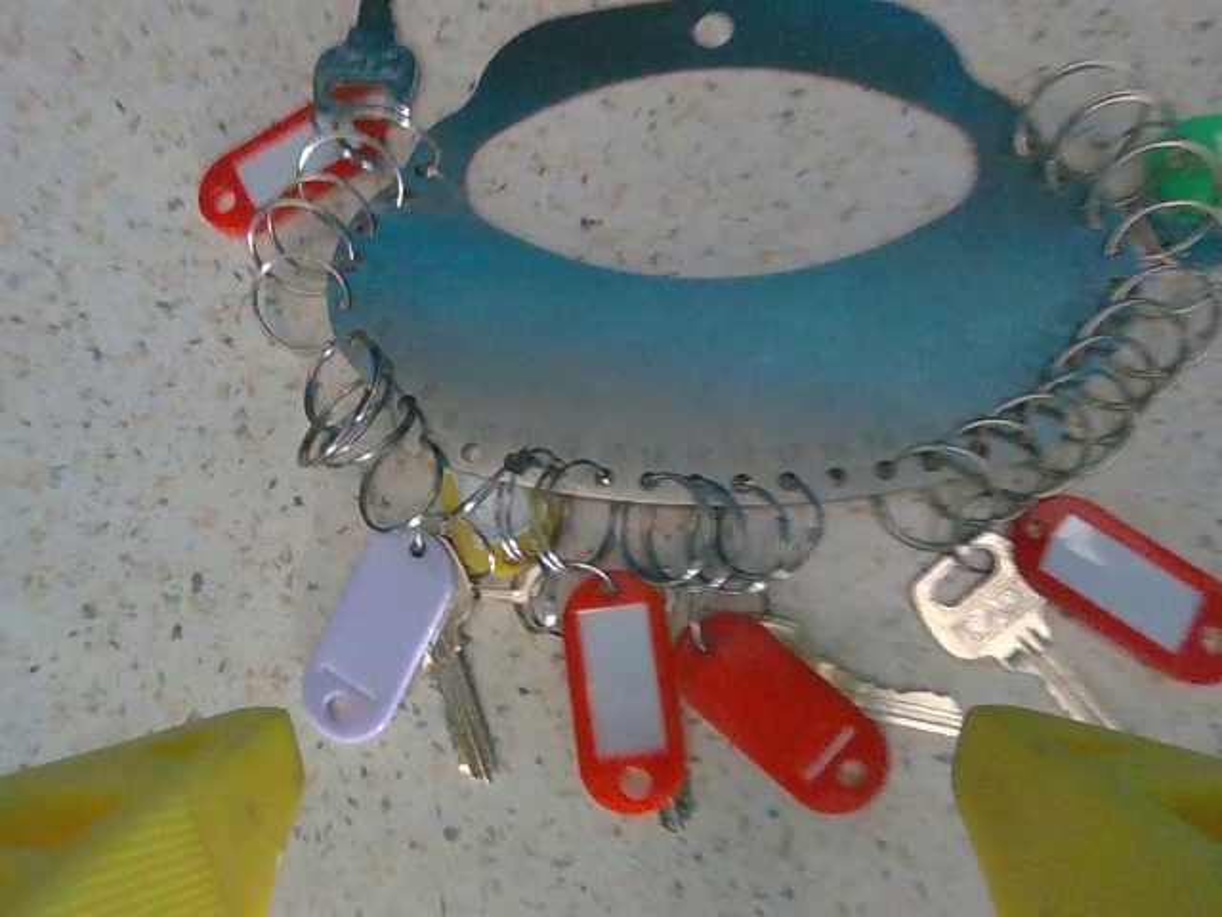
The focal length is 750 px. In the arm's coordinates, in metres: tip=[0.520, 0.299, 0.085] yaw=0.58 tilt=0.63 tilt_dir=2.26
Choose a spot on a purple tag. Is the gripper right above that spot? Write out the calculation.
Purple tag: pixel (379, 637)
Going straight down, the gripper lands at: (648, 685)
Offset right in the picture ≈ -0.058 m
Offset up in the picture ≈ 0.010 m
Picture right, in the arm's axes = (cos(yaw), sin(yaw)) = (cos(0.58), sin(0.58)) = (0.836, 0.548)
Picture up, in the arm's axes = (-sin(yaw), cos(yaw)) = (-0.548, 0.836)
Move = offset right × picture right + offset up × picture up = -0.058 × (0.836, 0.548) + 0.010 × (-0.548, 0.836) = (-0.054, -0.023) m
Goal = tip + move = (0.520, 0.299) + (-0.054, -0.023) = (0.466, 0.276) m
Distance to move = √((-0.054)² + (-0.023)²) = 0.059 m
Lined up (within 0.02 m)? 0.059 ≥ 0.02, so no
